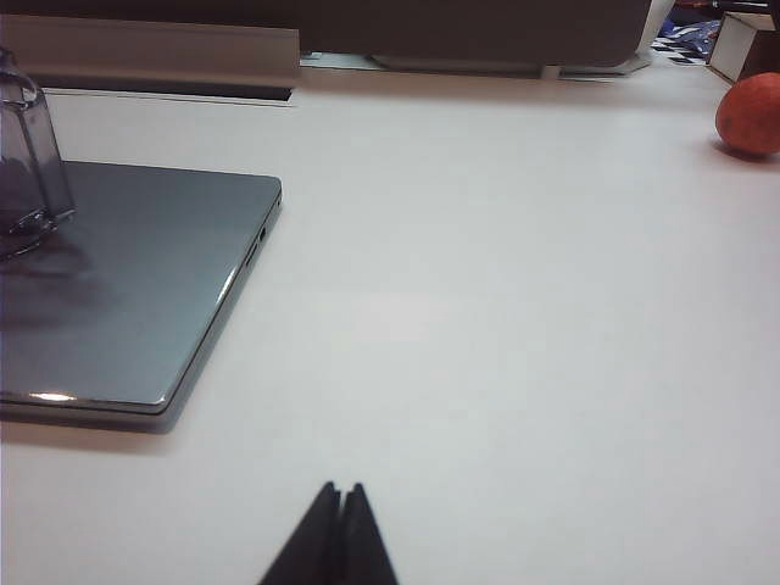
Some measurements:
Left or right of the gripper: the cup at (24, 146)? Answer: Left, I think.
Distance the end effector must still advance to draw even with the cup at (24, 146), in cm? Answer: Estimated 20.9 cm.
